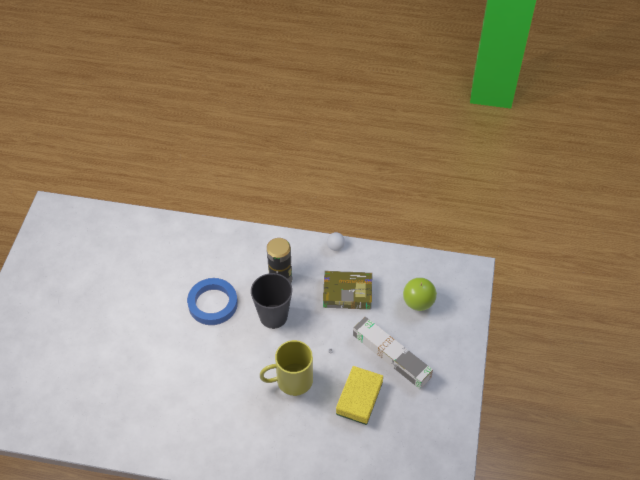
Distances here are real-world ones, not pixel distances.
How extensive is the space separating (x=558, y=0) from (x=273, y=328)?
2.35 m

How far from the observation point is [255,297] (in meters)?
2.04

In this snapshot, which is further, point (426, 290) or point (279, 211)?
point (279, 211)

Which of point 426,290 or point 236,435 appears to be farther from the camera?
point 426,290

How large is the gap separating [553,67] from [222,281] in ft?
6.50

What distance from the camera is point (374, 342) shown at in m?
2.01

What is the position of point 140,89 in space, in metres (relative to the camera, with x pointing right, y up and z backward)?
(-0.672, 0.564, -3.517)

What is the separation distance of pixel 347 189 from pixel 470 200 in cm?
42.1

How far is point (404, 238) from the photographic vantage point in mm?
3110

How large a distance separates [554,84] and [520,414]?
54.29 inches

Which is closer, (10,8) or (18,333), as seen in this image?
(18,333)

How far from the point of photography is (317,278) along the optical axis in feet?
7.06

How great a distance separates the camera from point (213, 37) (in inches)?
144.98

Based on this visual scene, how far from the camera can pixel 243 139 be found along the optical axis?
11.053 ft

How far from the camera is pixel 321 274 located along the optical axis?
7.077 feet

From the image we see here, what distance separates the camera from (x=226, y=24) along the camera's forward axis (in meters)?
3.73

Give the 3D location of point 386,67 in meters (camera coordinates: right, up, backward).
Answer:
(0.254, 0.658, -3.582)
